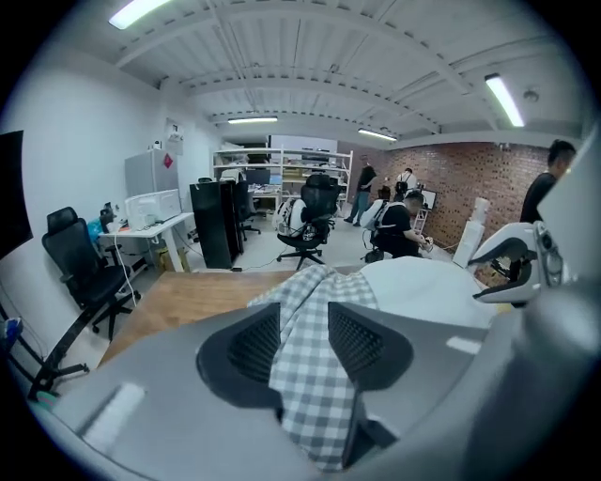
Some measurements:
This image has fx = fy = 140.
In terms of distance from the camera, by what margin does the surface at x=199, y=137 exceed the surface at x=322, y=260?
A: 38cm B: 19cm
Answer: A
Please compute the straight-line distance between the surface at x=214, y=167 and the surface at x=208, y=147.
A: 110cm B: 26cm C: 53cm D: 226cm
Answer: C
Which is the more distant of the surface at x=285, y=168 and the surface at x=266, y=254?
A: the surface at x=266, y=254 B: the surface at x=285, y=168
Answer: B
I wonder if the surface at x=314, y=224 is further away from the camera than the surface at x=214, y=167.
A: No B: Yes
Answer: A
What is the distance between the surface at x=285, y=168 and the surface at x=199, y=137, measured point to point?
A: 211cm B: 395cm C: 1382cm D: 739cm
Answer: A
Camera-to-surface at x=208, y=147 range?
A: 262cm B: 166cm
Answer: A
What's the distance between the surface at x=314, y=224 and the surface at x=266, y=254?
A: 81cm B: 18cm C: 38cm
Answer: A
